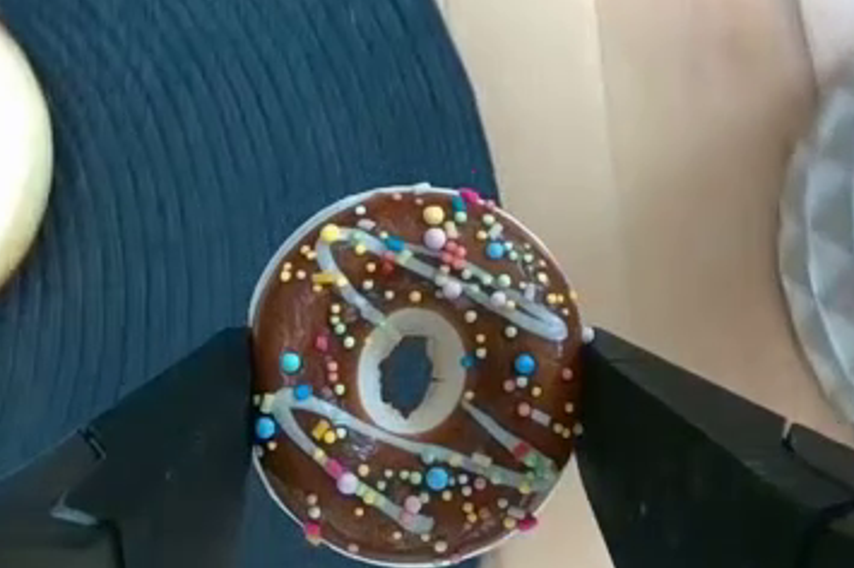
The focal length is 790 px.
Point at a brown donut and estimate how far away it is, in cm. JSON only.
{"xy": [412, 484], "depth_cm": 9.6}
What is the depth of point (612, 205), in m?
0.191
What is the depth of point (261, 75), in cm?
19.1
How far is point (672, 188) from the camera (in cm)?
19.1
